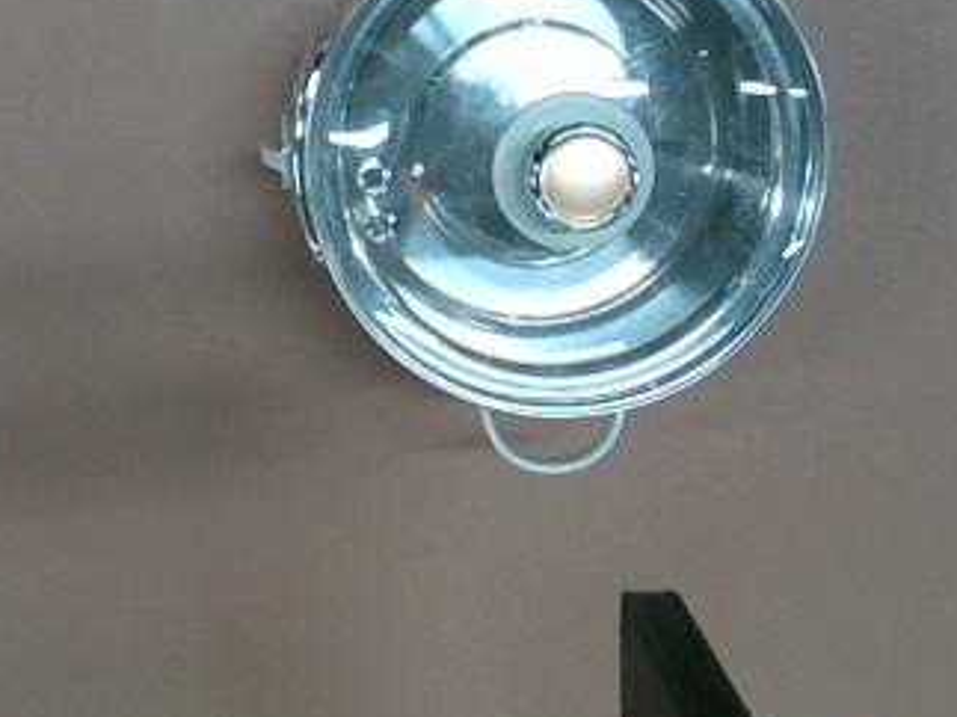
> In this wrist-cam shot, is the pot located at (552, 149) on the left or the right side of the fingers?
Right, no doubt.
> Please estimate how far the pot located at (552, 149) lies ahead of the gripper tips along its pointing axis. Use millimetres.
321 millimetres or so.
